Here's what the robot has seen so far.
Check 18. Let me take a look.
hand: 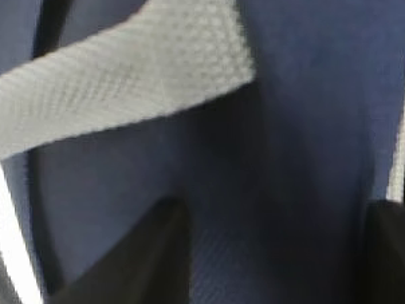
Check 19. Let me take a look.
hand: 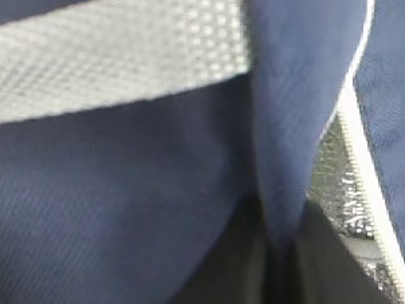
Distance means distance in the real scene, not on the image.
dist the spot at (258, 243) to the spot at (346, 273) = 16 millimetres.
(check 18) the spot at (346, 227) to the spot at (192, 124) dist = 32 millimetres.
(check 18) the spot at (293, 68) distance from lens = 105 millimetres.
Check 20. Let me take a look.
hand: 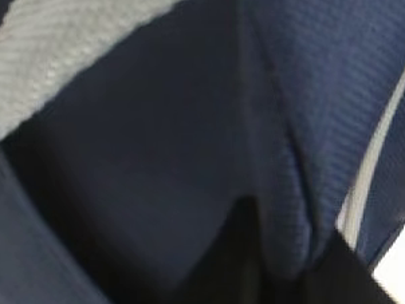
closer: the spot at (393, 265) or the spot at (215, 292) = The spot at (215, 292).
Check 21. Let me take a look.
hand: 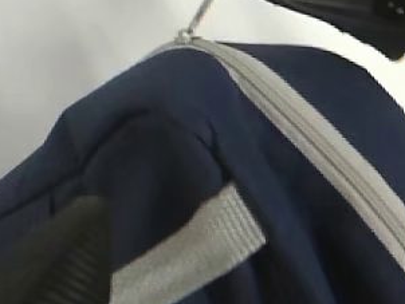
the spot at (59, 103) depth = 465 millimetres.
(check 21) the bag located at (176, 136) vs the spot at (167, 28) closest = The bag located at (176, 136).
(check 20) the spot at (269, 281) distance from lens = 102 millimetres.
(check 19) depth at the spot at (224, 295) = 85 millimetres.
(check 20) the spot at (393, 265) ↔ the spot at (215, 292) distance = 258 millimetres.
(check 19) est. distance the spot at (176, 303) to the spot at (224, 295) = 6 millimetres.
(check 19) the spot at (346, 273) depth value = 90 millimetres.
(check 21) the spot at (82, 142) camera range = 221 millimetres.
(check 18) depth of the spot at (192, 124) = 118 millimetres.
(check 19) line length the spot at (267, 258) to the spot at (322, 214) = 16 millimetres.
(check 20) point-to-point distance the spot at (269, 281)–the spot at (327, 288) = 17 millimetres.
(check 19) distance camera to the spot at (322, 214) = 111 millimetres.
